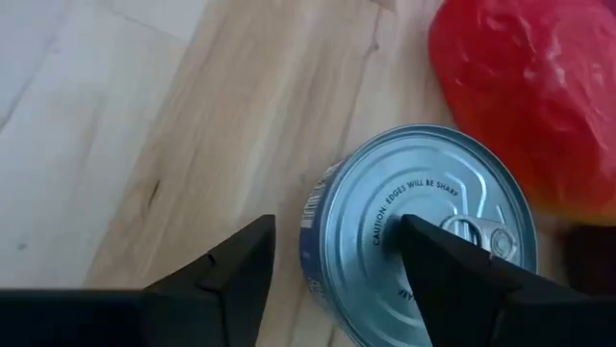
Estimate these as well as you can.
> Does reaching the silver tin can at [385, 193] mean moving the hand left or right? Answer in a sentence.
From the hand's current position, the silver tin can at [385, 193] is to the right.
